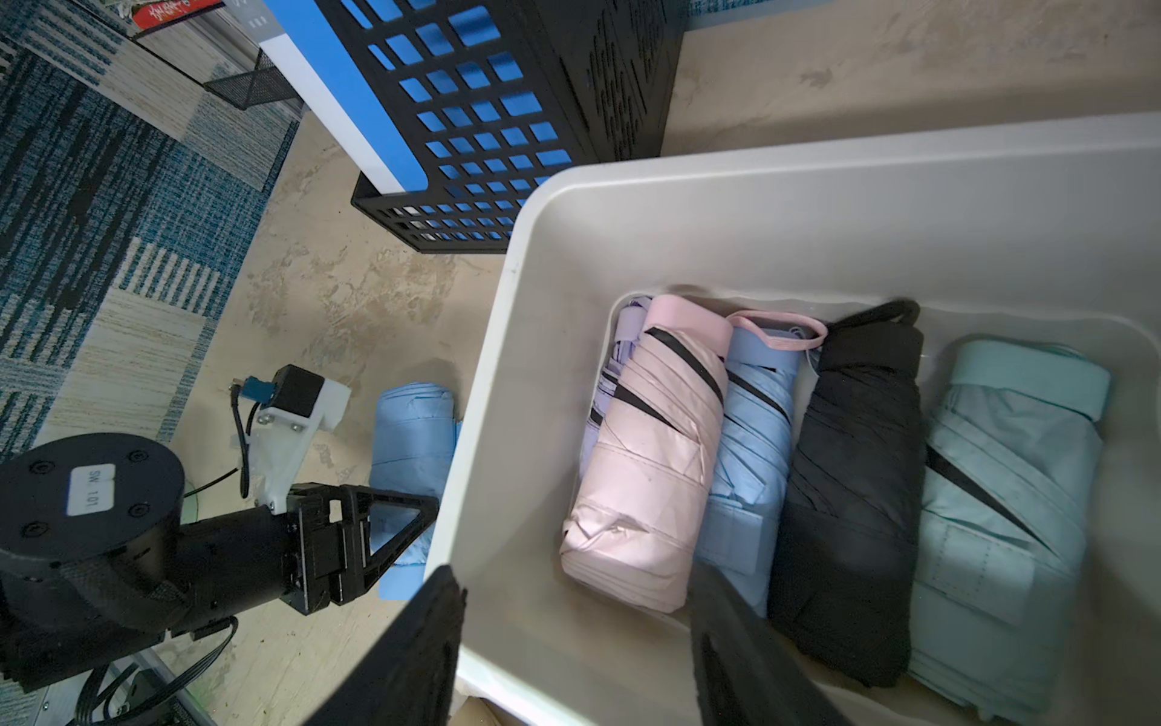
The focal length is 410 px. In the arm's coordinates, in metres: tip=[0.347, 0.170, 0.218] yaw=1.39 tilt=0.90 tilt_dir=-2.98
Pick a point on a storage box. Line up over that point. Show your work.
Storage box: at (1005, 222)
Going straight down, the gripper lands at: (670, 560)
Gap right in the picture: about 0.148 m
Gap up in the picture: about 0.122 m
Picture right, in the arm's axes = (cos(yaw), sin(yaw)) = (cos(1.39), sin(1.39)) = (0.180, 0.984)
Picture up, in the arm's axes = (-sin(yaw), cos(yaw)) = (-0.984, 0.180)
Move = gap right * picture right + gap up * picture up = 0.148 * (0.180, 0.984) + 0.122 * (-0.984, 0.180) = (-0.093, 0.168) m
Target = tip + move = (0.347, 0.170) + (-0.093, 0.168) = (0.254, 0.338) m
Distance to move = sqrt((-0.093)^2 + 0.168^2) = 0.192 m
Lined up before moving (within 0.02 m)? 0.192 >= 0.02, so no
